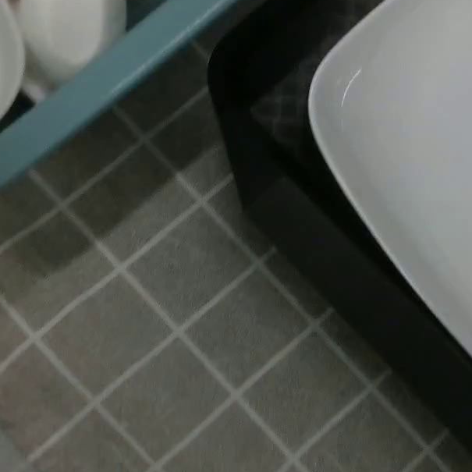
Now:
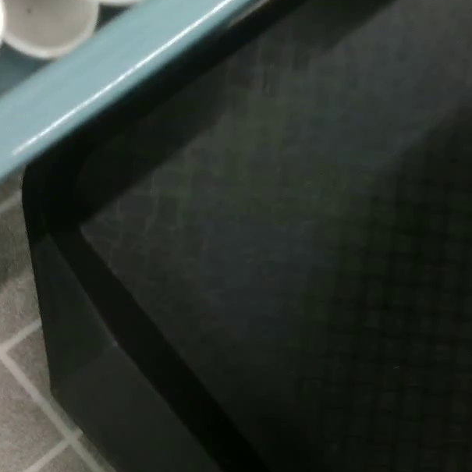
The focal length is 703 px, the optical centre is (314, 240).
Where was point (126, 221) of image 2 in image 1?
[282, 101]
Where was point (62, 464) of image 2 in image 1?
[254, 281]
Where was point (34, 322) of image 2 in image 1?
[227, 177]
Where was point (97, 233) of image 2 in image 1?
[261, 113]
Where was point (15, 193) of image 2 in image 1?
[203, 87]
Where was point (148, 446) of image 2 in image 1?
[312, 252]
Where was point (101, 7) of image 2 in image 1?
out of view
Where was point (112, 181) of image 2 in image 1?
[269, 72]
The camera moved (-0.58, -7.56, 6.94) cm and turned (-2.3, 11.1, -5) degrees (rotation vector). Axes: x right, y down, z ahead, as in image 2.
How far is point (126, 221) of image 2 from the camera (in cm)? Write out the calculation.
In image 1: (282, 101)
Lens distortion: small
With the camera's turn undone = (282, 101) rotated by (2.3, -11.1, 5) degrees = (156, 59)
Shift in y = 59 − 221 = -162 px
Pixels from centre = 59 − 240 = -181 px
Depth = (focal length × move down − pixels from centre × move ahead) ÷ shift = (703 × (-7.56) − (-181) × 6.94) ÷ (-162) = (-5314.68 − (-1256.14)) ÷ (-162) = -4058.54 ÷ (-162) = 25.1 cm
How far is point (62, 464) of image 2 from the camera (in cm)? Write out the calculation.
In image 1: (254, 281)
Lens distortion: small
With the camera's turn undone = (254, 281) rotated by (2.3, -11.1, 5) degrees = (111, 242)
Shift in y = 242 − 464 = -222 px
Pixels from centre = 242 − 240 = 2 px
Depth = (focal length × move down − pixels from centre × move ahead) ÷ shift = (703 × (-7.56) − 2 × 6.94) ÷ (-222) = (-5314.68 − 13.88) ÷ (-222) = -5328.56 ÷ (-222) = 24.0 cm
